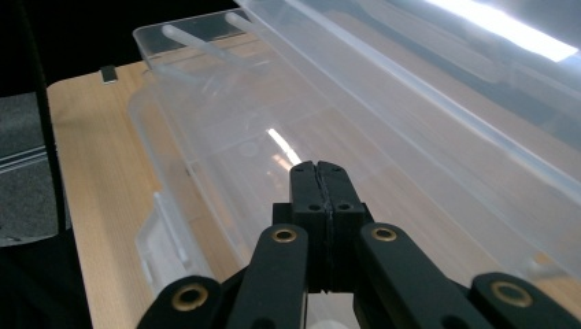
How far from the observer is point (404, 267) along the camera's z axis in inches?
2.30

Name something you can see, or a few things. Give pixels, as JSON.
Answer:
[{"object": "open tub", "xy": [206, 137]}]

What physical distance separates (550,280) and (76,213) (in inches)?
19.02

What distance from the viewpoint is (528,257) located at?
271 millimetres

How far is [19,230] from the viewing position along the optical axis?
3.064 feet

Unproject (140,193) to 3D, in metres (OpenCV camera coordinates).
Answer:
(-0.168, 0.033, 0.333)

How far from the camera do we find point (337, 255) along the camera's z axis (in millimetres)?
79

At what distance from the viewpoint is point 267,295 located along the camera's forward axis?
0.173 ft

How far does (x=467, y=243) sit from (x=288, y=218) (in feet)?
0.880

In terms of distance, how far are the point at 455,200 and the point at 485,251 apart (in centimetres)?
5.3

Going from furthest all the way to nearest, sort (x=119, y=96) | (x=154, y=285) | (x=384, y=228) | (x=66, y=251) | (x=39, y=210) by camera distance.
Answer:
(x=39, y=210) > (x=119, y=96) > (x=66, y=251) > (x=154, y=285) > (x=384, y=228)

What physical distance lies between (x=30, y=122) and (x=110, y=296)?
137.3 centimetres

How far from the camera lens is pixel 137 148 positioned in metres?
0.378

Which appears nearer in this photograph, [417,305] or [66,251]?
[417,305]

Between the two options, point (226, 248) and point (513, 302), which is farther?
point (226, 248)

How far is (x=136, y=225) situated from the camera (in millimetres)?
309

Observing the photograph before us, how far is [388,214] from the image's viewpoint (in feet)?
0.992

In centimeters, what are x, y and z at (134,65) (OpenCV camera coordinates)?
(-26.3, -16.8, 50.2)
